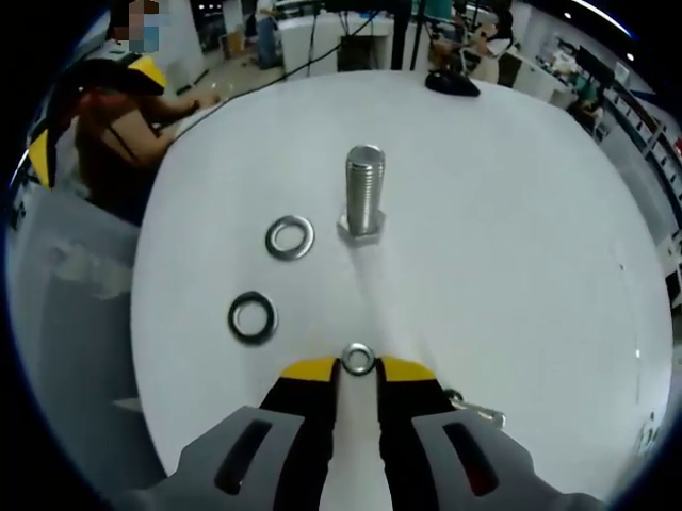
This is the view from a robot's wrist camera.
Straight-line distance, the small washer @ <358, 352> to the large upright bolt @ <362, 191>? Around 3.6 inches
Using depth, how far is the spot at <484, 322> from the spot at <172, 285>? Around 9.3 inches
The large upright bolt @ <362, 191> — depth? Around 4.4 inches
